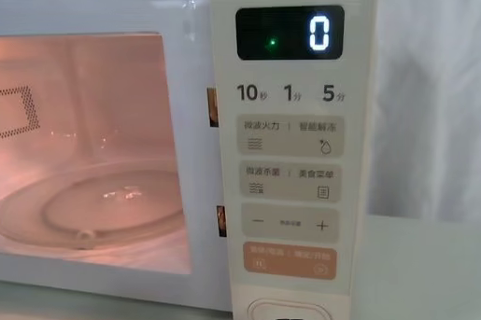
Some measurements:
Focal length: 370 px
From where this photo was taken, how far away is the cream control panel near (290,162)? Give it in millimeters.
204 millimeters
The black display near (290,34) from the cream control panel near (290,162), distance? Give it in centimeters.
6.5 centimeters
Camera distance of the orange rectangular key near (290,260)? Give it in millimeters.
231 millimeters
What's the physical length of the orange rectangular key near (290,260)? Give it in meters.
0.058 meters
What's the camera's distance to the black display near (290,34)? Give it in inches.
7.0 inches
